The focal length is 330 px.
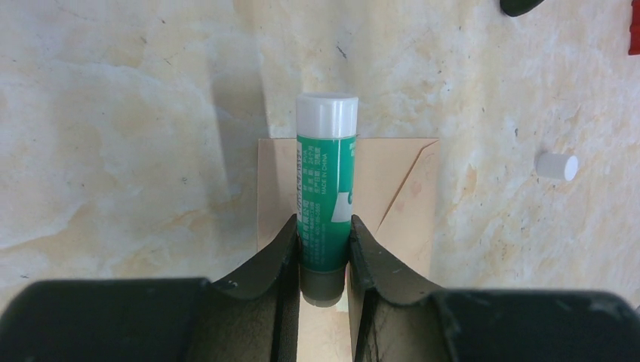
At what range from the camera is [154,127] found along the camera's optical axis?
117 mm

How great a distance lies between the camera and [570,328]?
1.25 inches

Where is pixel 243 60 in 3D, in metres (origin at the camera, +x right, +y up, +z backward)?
(-0.032, 0.048, -0.128)

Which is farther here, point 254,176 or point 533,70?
point 533,70

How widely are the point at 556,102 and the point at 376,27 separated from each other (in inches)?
7.31

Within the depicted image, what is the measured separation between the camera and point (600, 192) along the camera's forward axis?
13.02 inches

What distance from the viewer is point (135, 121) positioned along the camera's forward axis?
11.3 centimetres

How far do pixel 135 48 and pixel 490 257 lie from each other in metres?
0.255

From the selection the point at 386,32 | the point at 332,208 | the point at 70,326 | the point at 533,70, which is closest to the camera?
the point at 70,326

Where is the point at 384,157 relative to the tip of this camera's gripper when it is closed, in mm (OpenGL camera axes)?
(32, 32, -25)

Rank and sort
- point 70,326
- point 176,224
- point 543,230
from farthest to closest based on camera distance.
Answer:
point 543,230 → point 176,224 → point 70,326

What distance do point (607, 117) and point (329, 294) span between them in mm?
342

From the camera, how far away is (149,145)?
0.117m

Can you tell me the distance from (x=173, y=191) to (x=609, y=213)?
437mm

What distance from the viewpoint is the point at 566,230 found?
30.5 centimetres

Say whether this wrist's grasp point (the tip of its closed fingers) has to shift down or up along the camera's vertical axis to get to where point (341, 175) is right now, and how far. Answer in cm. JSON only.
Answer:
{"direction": "up", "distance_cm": 2.1}

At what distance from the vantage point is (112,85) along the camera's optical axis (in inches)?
4.26

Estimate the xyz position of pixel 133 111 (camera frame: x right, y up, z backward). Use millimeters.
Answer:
(-67, 24, -113)

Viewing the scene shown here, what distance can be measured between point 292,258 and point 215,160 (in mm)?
53

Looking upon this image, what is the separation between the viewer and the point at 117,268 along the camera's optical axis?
119 mm

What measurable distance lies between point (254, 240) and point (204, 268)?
2.4cm

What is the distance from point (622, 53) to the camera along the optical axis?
0.298 metres

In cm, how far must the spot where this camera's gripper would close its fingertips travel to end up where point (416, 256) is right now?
8.2

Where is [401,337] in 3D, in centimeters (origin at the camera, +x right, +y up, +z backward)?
(1.2, -2.4, -5.0)

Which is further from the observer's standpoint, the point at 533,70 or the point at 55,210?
the point at 533,70

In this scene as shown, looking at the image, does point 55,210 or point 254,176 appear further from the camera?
point 254,176

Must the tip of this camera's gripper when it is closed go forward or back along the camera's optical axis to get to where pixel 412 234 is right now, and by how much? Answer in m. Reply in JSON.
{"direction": "forward", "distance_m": 0.046}
